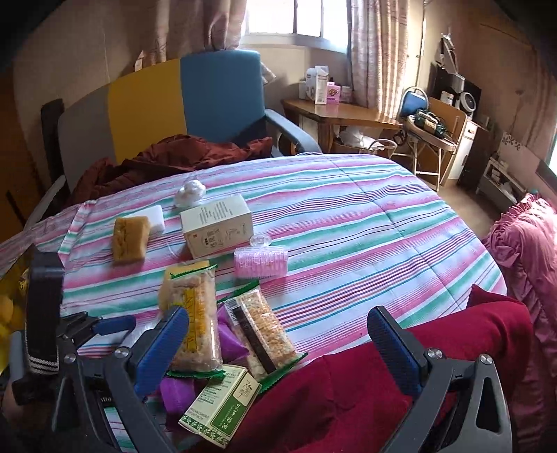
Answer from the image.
<question>Let me know the length of the pink roller. (Unit: cm) A rough figure will do. Just the number.</question>
<answer>6</answer>
<question>For the white box and the white wad, whose distance to the camera is larger?</question>
<answer>white wad</answer>
<question>Please work out how wide the white box is. (Unit: cm) A rough figure will do. Just the number.</question>
<answer>10</answer>
<question>width check, the pink roller vs 1.6 cm: is it wider</question>
<answer>Yes.</answer>
<question>I'm wondering how far the white wad located at (x=190, y=192) is from the green carton located at (x=223, y=401). (Unit: cm) A rough figure will do. Just the number.</question>
<answer>34</answer>
<question>For the log: distance between the red blanket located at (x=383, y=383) and the white box located at (x=216, y=223)? (Unit: cm) A rough figure will do. Just the number.</question>
<answer>26</answer>
